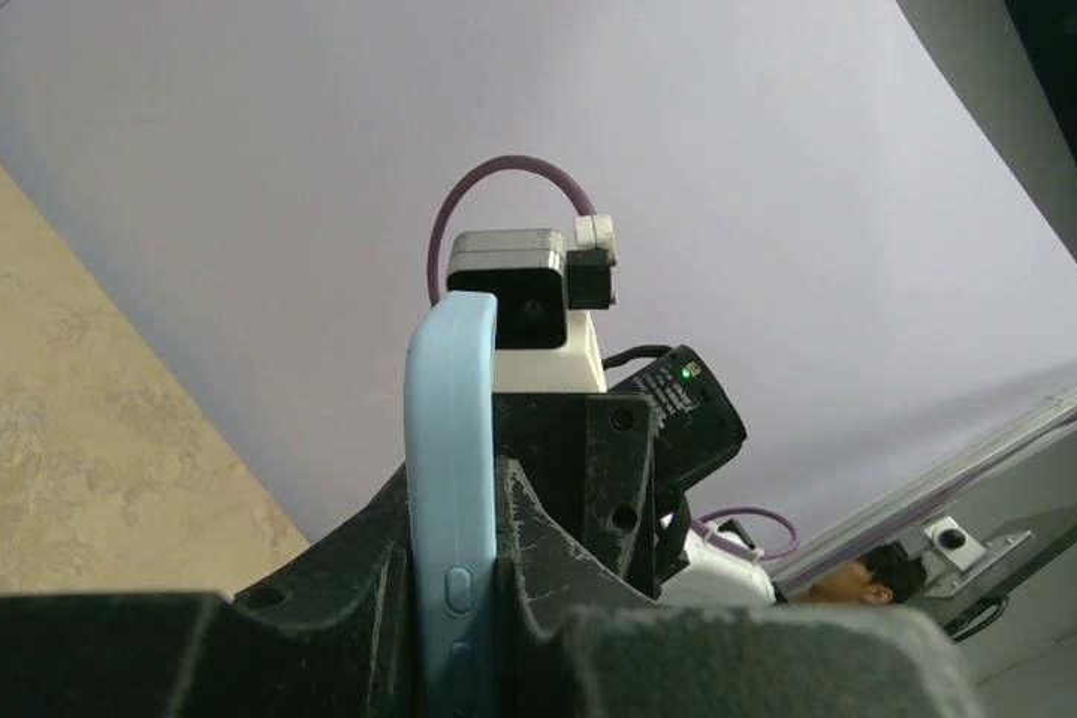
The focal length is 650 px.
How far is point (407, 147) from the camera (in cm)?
71.0
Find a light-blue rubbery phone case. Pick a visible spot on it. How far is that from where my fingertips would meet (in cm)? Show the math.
Where the fingertips would meet: at (464, 470), depth: about 14.8 cm
Light-blue rubbery phone case: at (450, 344), depth: about 9.7 cm
Forward = object depth - fingertip depth = 9.7 - 14.8 = -5.1 cm
Right of the fingertips: about 0.1 cm
Down from the fingertips: about -2.7 cm
Total distance = sqrt(forward^2 + right^2 + down^2) = sqrt((-5.1)^2 + 0.1^2 + (-2.7)^2) = 5.8 cm
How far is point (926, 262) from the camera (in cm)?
72.5
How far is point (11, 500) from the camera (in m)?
0.463
